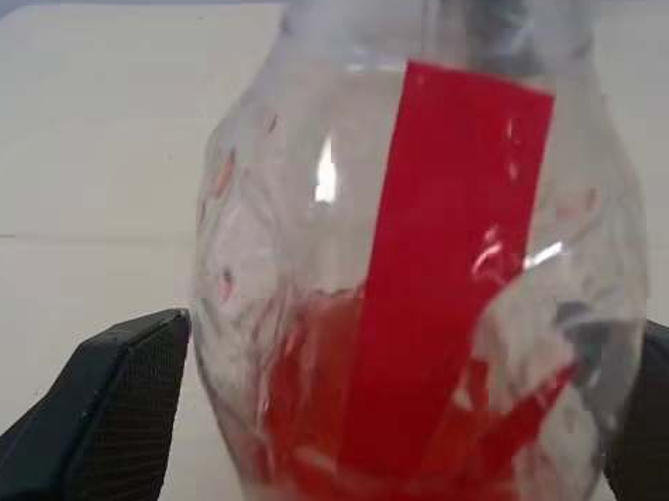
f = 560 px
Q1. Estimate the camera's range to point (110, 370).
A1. 0.069 meters

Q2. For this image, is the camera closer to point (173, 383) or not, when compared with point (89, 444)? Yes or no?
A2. No

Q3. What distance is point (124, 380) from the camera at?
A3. 0.070 meters

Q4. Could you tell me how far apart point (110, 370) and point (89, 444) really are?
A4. 0.010 meters

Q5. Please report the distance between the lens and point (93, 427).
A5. 0.062 meters

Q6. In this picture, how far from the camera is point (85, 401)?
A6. 0.064 meters

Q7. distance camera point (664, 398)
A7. 0.073 meters

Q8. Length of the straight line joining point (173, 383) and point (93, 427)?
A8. 0.028 meters

